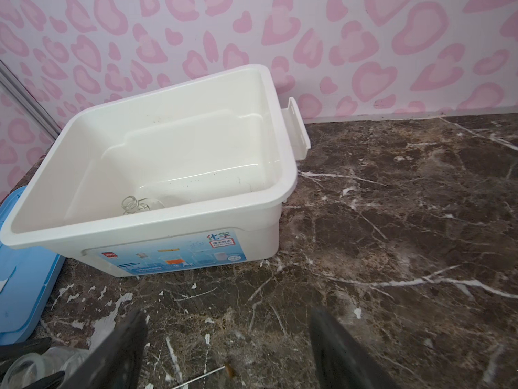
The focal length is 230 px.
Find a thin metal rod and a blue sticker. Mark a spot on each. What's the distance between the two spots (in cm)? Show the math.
Thin metal rod: at (222, 367), depth ~ 27.6 cm
Blue sticker: at (211, 249), depth ~ 29.5 cm
Difference across the image ~ 13.0 cm
Depth difference = 29.5 - 27.6 = 1.9 cm
Total distance = sqrt(difference across the image**2 + depth difference**2) = sqrt(13.0**2 + 1.9**2) = 13.1 cm
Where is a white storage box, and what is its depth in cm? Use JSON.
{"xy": [199, 145], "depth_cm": 42.5}
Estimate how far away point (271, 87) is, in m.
0.29
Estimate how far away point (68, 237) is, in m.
0.23
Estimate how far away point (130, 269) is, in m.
0.34
